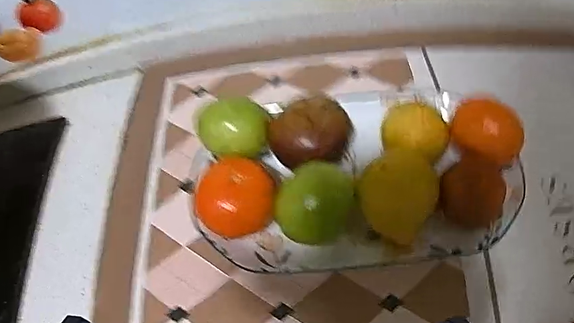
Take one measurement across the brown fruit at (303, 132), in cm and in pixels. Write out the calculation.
True span ≈ 6.7 cm
Edges: (268, 138), (352, 124)
Apparent span = √((352 − 268)² + (138 − 124)²) = 85 px
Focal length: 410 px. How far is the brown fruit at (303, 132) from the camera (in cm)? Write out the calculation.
Depth = focal length × true span / apparent span = 410 × 6.7 / 85 = 32.3 cm
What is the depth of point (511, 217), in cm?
27.4
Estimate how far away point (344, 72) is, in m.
0.410
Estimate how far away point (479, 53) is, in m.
0.395
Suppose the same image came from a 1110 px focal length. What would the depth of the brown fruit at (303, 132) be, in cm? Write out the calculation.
Depth = focal length × true span / apparent span = 1110 × 6.7 / 85 = 87.5 cm
